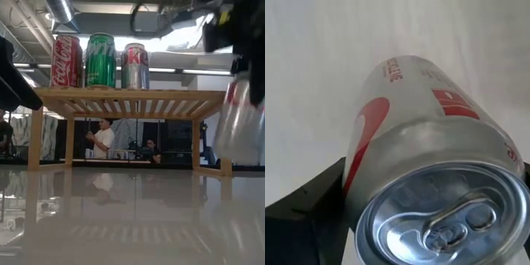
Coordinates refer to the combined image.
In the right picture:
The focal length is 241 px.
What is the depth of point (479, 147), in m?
0.070
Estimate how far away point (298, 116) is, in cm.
21.5
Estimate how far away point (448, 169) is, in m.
0.068
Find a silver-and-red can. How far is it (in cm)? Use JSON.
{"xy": [431, 183], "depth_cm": 7.0}
